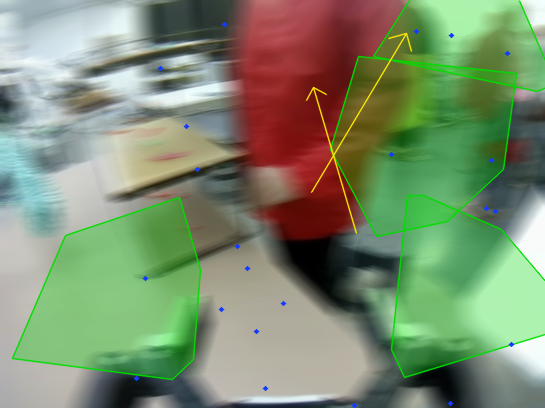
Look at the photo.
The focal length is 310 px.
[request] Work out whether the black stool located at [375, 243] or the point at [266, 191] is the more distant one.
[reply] black stool located at [375, 243]
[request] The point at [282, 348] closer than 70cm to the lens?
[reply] Yes.
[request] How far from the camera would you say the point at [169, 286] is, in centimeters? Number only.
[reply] 46.8
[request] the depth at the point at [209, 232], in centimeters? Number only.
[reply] 58.9
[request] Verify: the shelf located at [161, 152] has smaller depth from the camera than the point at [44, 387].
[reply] No.
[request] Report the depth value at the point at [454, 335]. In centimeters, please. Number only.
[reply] 122.4
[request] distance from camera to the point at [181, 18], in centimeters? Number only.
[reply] 546.1
